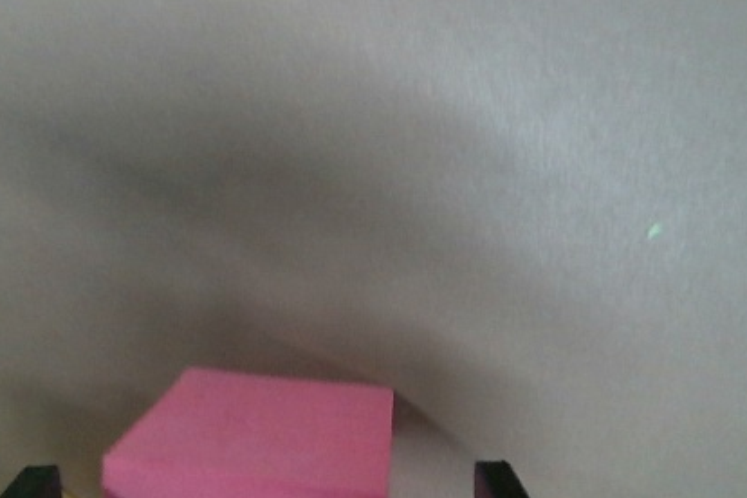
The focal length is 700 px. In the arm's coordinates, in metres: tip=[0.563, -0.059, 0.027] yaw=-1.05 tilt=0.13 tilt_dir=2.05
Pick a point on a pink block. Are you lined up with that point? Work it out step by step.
Pink block: pixel (246, 493)
Going straight down, the gripper lands at: (270, 471)
Error right in the image ≈ 0.001 m
Error up in the image ≈ 0.010 m (as if seen from straight overhead; perspective puts the point's pixel below the landing spot)
Image right, in the arm's axes = (cos(yaw), sin(yaw)) = (cos(-1.05), sin(-1.05)) = (0.498, -0.867)
Image up, in the arm's axes = (-sin(yaw), cos(yaw)) = (0.867, 0.498)
Move = error right · image right + error up · image up = 0.001 · (0.498, -0.867) + 0.010 · (0.867, 0.498) = (0.009, 0.004) m
New position = tip + move = (0.563, -0.059) + (0.009, 0.004) = (0.572, -0.055) m
Distance to move = √(0.009² + 0.004²) = 0.010 m
Lined up (within 0.02 m)? 0.010 < 0.02, so yes
